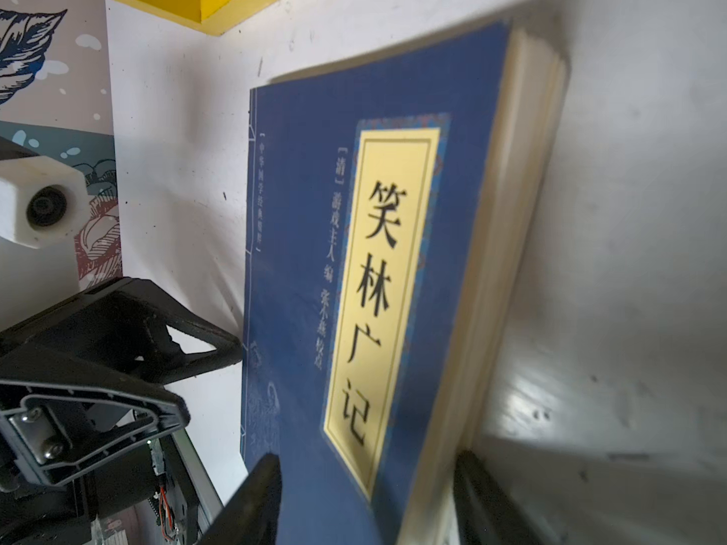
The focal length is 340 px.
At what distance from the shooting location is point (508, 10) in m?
0.075

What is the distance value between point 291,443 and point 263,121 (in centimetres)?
13.0

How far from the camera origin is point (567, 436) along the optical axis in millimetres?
75

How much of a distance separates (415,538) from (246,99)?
7.29 inches

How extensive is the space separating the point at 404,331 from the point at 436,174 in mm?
36

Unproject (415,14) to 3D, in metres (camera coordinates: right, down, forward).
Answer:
(0.014, -0.066, 0.093)

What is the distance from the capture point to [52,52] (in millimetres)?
468

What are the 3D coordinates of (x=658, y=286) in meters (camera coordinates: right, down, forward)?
(0.055, 0.003, 0.061)

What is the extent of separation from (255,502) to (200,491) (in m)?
0.292

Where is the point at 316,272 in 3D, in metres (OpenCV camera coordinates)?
(-0.017, 0.000, 0.120)

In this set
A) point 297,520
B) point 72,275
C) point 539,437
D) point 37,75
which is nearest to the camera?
point 539,437

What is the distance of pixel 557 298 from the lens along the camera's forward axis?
0.245 ft

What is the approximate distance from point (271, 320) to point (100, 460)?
0.351 feet

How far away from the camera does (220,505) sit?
0.270m

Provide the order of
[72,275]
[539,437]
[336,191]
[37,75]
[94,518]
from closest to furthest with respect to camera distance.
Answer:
[539,437] < [336,191] < [72,275] < [94,518] < [37,75]

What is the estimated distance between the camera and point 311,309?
123 mm

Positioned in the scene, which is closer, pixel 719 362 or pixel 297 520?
pixel 719 362

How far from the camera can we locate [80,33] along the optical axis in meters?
0.480

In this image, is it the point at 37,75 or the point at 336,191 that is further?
the point at 37,75

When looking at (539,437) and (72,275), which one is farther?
(72,275)

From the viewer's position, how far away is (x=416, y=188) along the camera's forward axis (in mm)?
79

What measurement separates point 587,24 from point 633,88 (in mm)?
15

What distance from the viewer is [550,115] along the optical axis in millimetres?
68
